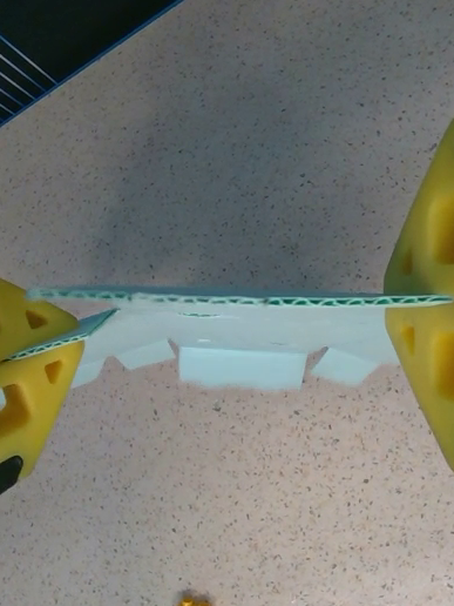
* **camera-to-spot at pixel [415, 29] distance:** 390 mm
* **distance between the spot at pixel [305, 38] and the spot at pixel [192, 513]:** 449 mm
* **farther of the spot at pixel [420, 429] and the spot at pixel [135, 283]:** the spot at pixel [135, 283]
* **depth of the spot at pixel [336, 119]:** 406 mm
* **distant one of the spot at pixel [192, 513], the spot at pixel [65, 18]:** the spot at pixel [65, 18]
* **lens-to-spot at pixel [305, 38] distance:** 431 mm
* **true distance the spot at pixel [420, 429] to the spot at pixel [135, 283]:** 292 mm
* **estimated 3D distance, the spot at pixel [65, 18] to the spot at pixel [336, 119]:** 323 mm
